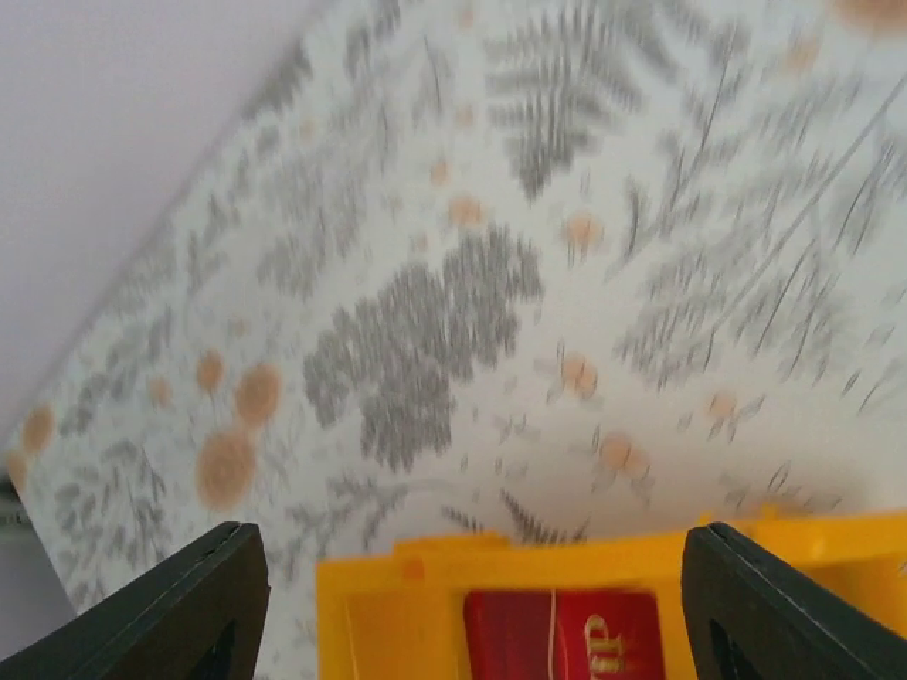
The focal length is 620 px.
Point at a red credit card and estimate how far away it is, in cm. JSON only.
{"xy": [543, 633], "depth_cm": 20.9}
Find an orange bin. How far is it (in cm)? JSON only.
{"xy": [889, 558], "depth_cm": 15.7}
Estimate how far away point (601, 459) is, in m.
0.239
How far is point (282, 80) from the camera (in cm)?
36.3
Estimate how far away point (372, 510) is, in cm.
27.4
